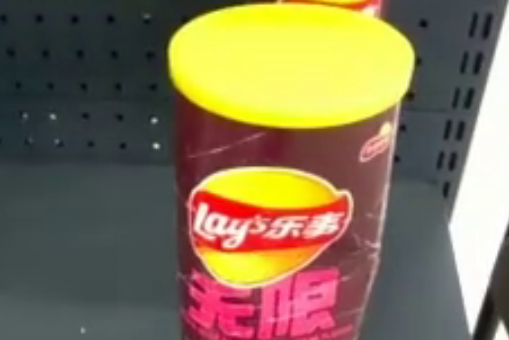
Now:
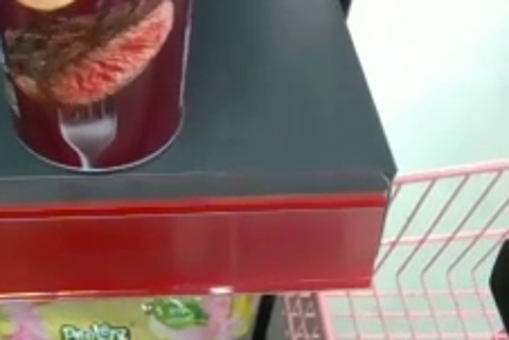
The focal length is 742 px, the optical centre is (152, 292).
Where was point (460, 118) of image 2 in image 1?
out of view
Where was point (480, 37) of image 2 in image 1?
out of view
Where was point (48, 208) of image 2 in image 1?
out of view
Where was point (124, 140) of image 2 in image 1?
out of view
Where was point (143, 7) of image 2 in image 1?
out of view
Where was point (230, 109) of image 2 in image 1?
out of view
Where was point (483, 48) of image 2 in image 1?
out of view
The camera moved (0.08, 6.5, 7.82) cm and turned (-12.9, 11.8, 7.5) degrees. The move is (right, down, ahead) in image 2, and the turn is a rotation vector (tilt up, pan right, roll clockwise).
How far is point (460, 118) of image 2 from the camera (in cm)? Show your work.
Match in image 1: out of view, so can't triangulate
Depth by eye ≈ 174.6 cm
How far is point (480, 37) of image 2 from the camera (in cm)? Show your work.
Match in image 1: out of view, so can't triangulate
Depth by eye ≈ 191.1 cm
